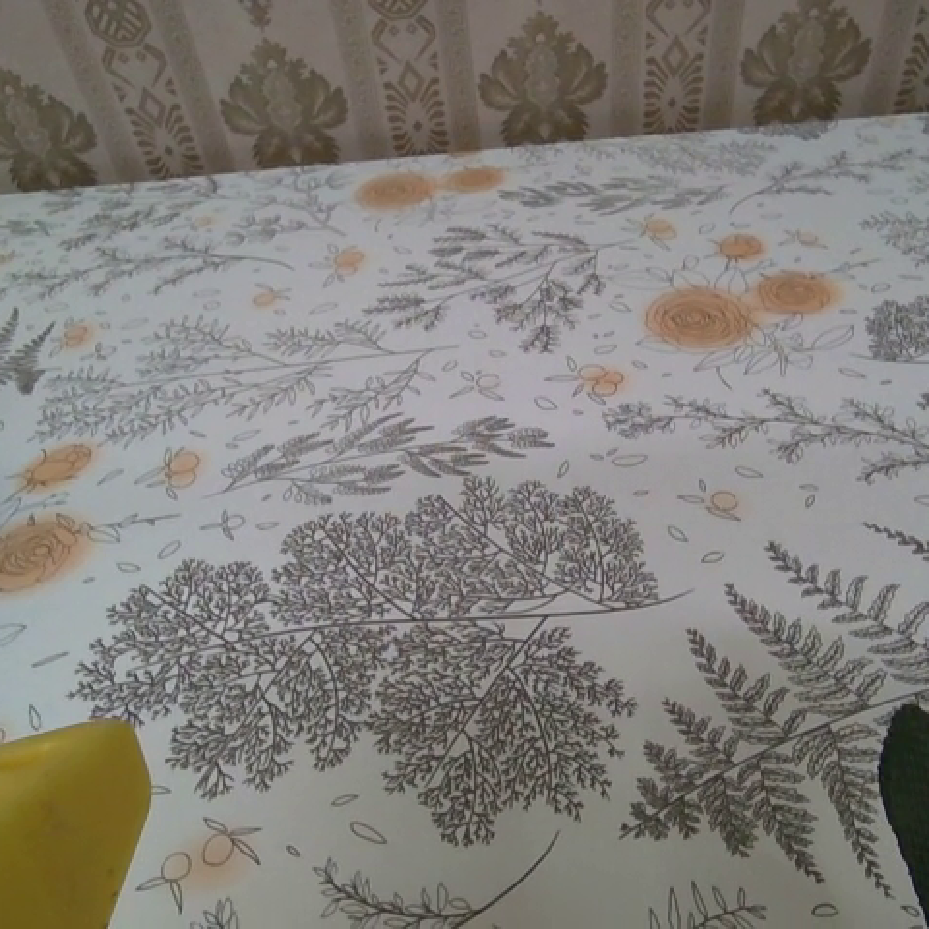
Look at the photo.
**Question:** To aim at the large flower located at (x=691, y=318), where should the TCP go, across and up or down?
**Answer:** right 7.0 centimeters; up 0.0 centimeters

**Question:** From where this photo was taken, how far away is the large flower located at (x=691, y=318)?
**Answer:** about 28.9 centimeters

